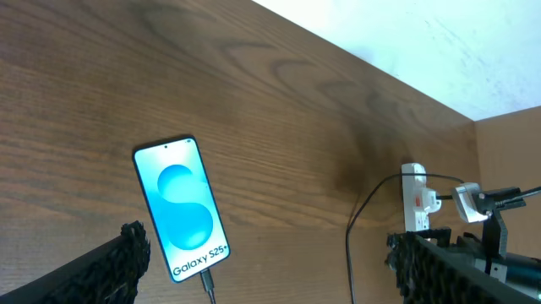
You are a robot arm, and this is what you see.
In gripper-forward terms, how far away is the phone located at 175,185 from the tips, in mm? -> Around 198 millimeters.
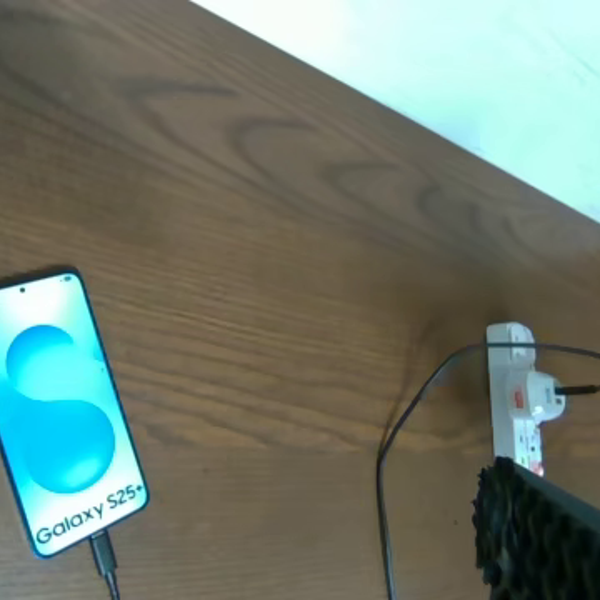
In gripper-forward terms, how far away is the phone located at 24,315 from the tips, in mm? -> Around 211 millimeters.
